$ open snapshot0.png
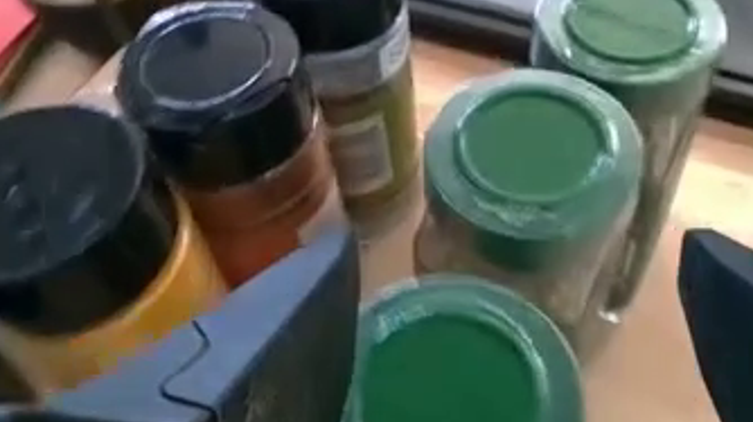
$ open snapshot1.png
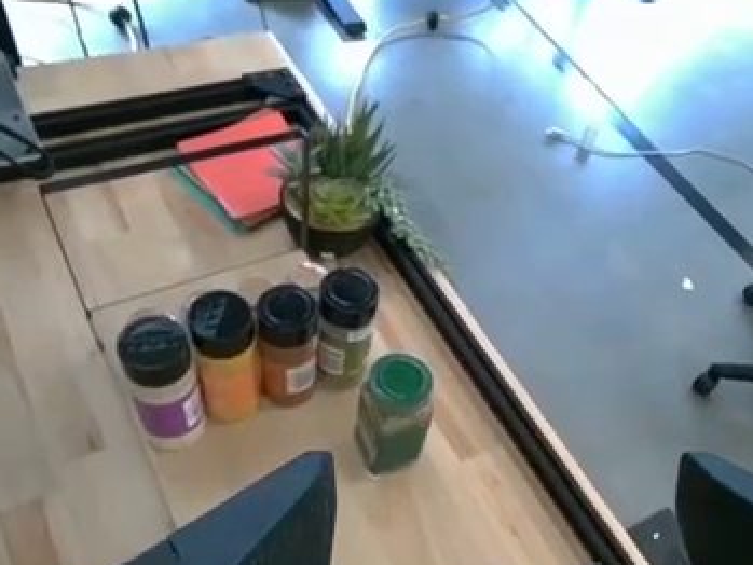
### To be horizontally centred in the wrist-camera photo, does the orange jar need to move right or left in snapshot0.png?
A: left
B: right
B

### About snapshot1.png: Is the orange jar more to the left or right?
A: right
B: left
B

